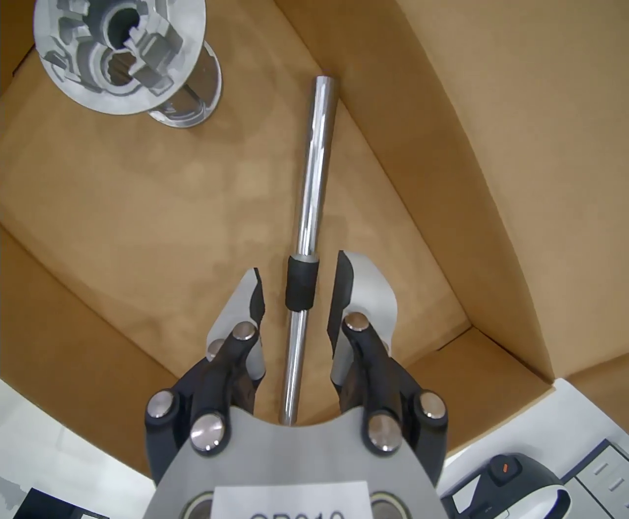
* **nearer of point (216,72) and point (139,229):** point (216,72)
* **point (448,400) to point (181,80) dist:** 212 mm
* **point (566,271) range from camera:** 89 mm
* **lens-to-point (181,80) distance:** 73 mm
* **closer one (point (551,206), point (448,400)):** point (551,206)
